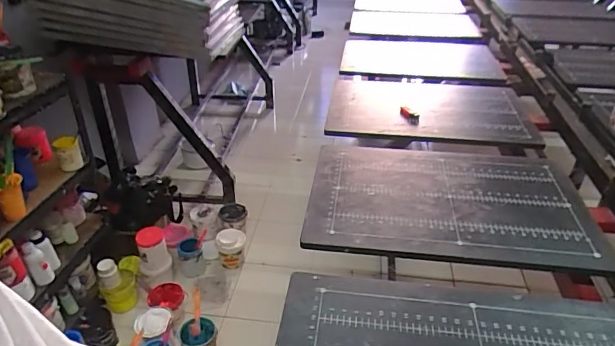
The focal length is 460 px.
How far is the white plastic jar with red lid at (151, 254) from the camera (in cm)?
180.1
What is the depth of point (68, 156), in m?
1.550
